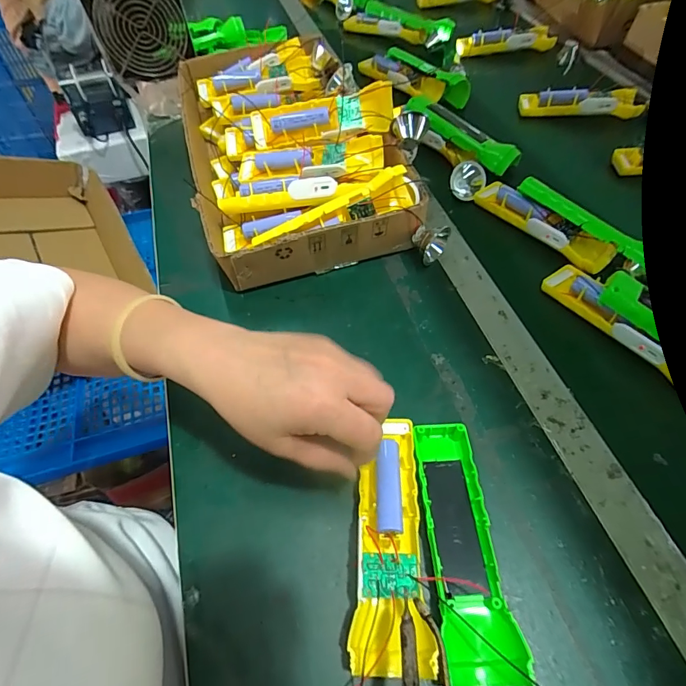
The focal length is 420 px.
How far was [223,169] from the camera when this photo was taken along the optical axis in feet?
1.768

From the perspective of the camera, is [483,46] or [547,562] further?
[483,46]

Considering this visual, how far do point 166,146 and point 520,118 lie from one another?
1.720ft

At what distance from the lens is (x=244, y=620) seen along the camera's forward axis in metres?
0.279

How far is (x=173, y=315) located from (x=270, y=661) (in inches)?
9.17

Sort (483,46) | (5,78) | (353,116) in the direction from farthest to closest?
(5,78)
(483,46)
(353,116)

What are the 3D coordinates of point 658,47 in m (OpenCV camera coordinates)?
(0.482, -0.452, 0.638)

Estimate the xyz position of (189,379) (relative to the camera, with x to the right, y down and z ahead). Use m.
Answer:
(-0.093, 0.022, 0.252)

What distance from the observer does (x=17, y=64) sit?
4.768 ft

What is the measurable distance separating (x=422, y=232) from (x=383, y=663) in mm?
365

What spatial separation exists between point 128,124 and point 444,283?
0.865m

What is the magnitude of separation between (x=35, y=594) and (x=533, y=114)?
29.45 inches

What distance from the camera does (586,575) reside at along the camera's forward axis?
28.6cm

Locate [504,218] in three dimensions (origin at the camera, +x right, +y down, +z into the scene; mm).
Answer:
(189, -146, 488)

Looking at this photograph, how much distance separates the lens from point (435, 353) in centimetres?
39.1

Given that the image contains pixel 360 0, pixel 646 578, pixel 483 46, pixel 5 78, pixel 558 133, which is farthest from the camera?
pixel 5 78

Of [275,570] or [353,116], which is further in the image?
[353,116]

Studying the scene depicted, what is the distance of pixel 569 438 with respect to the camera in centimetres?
34.0

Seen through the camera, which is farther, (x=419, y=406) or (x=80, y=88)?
(x=80, y=88)

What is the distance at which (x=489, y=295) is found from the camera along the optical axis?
42.7 cm

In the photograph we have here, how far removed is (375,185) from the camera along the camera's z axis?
1.283 ft

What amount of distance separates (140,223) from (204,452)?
2.013ft

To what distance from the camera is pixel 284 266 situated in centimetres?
42.1
